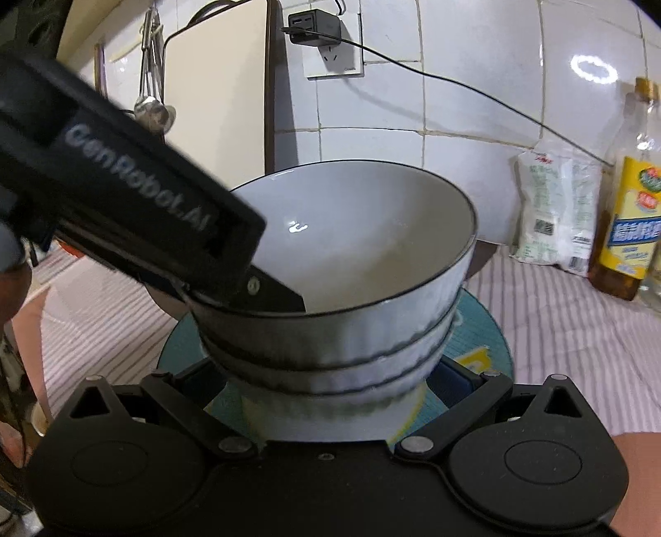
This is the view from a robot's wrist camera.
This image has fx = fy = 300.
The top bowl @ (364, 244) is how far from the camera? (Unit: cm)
Looks like 14.7 cm.

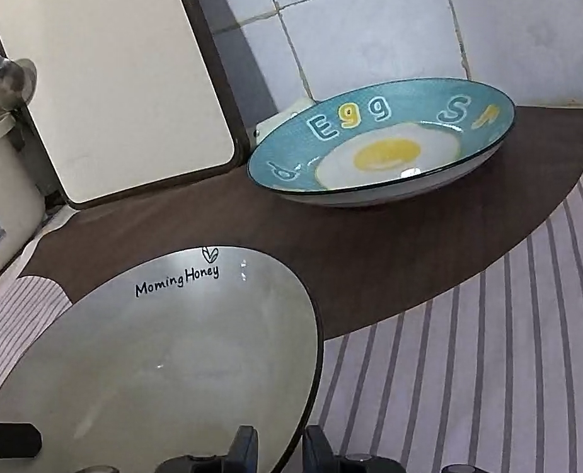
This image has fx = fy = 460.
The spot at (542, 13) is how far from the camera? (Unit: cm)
Looks like 32.4 cm.

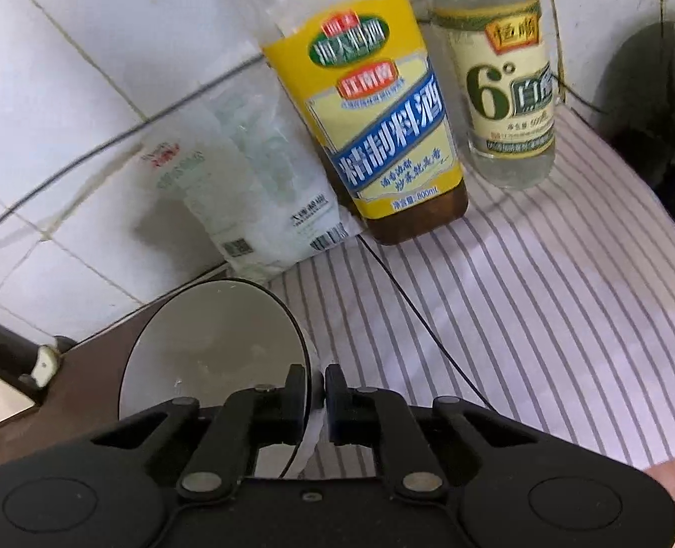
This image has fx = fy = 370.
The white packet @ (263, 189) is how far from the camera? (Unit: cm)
Looks like 23.5 cm.

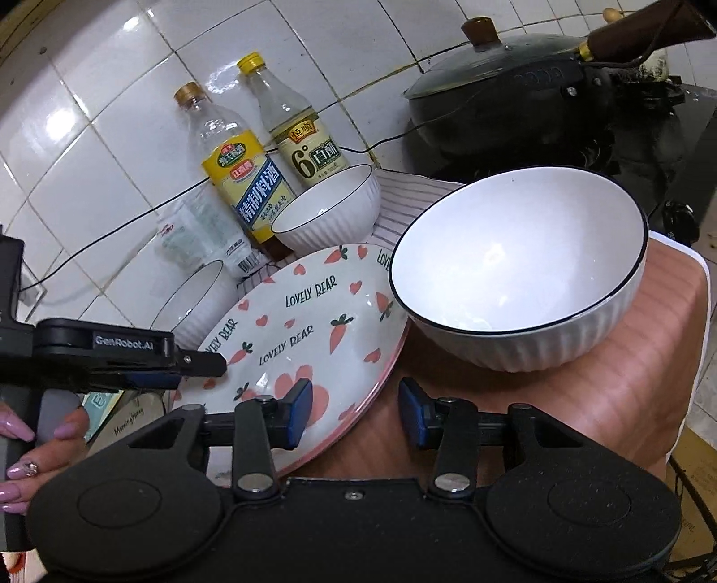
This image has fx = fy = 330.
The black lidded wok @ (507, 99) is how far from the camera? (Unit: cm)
Looks like 23.1 cm.

